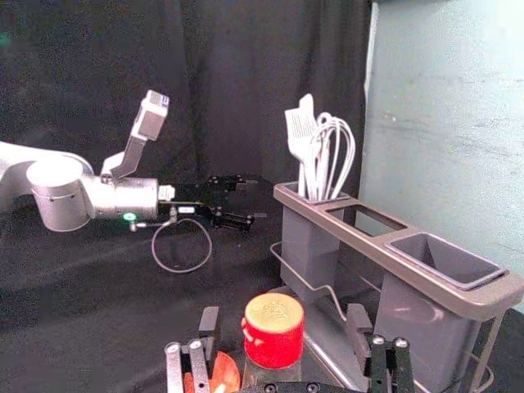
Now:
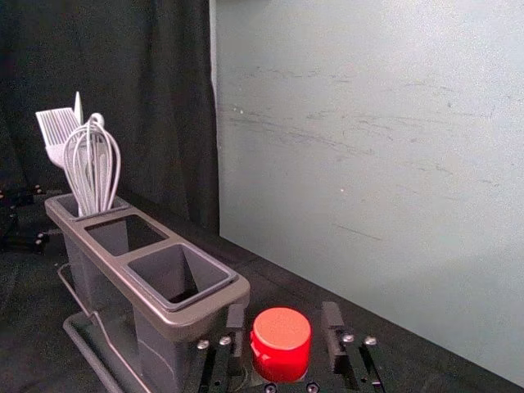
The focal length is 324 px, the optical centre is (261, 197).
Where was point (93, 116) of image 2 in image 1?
[322, 115]
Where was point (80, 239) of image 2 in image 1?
[327, 220]
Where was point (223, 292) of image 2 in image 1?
[501, 282]
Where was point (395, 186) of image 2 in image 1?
out of view
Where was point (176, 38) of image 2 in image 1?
[336, 47]
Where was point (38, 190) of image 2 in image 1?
[240, 179]
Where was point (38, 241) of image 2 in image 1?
[248, 222]
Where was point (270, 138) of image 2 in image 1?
[425, 147]
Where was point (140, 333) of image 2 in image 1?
[385, 310]
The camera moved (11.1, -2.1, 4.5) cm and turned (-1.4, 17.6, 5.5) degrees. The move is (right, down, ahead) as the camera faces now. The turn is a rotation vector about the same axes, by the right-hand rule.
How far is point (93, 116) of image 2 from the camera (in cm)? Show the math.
Same point in image 1: (322, 115)
Lens distortion: small
Corrected for the turn = (322, 115) rotated by (1.4, -17.6, -5.5) degrees = (213, 106)
Disparity in x = 213 - 93 = 120 px
Pixels from centre = 213 - 261 = -48 px
Depth = (focal length · move right - pixels from centre · move ahead) / disparity = (324 · 11.1 - (-48) · 4.5) / 120 = (3596.4 - (-216)) / 120 = 3812.4 / 120 = 31.8 cm
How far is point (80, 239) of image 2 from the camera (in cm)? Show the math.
Same point in image 1: (327, 220)
Lens distortion: small
Corrected for the turn = (327, 220) rotated by (1.4, -17.6, -5.5) degrees = (228, 210)
Disparity in x = 228 - 80 = 148 px
Pixels from centre = 228 - 261 = -33 px
Depth = (focal length · move right - pixels from centre · move ahead) / disparity = (324 · 11.1 - (-33) · 4.5) / 148 = (3596.4 - (-148.5)) / 148 = 3744.9 / 148 = 25.3 cm
